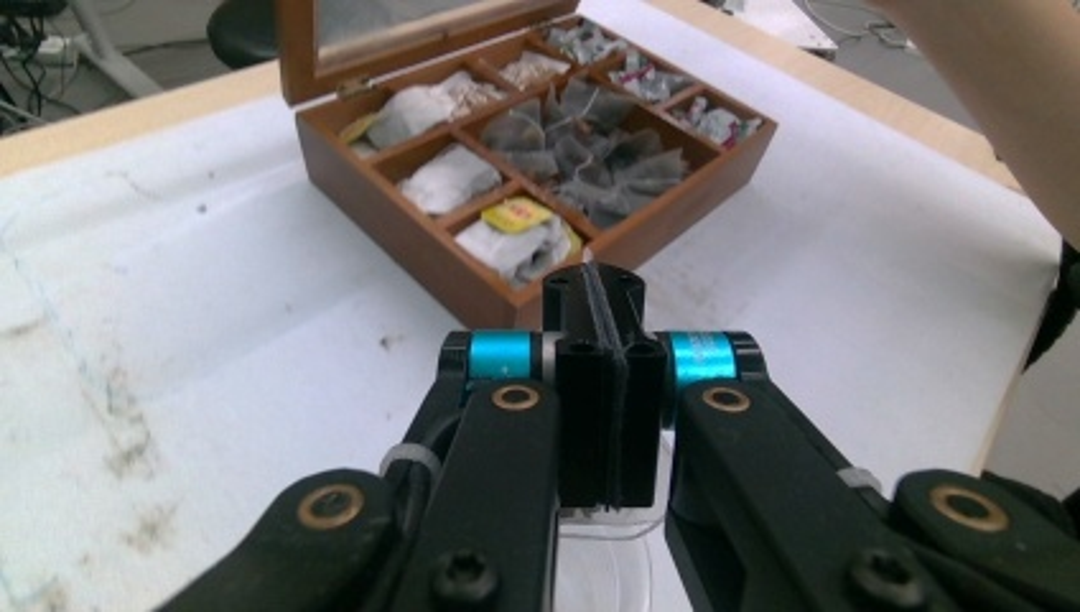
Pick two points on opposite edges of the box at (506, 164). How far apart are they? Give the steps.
Physical size ≈ 30.6 cm
Edge pixels: (306, 164), (757, 164)
Apparent size = 757 - 306 = 451 px
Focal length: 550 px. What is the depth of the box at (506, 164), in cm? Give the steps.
Depth = focal length · physical size / apparent size = 550 · 30.6 / 451 = 37.3 cm
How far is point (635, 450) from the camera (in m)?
0.088
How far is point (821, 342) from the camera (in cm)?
33.0
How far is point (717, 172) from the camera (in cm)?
35.1
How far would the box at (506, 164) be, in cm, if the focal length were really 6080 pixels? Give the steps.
Depth = focal length · physical size / apparent size = 6080 · 30.6 / 451 = 412.5 cm
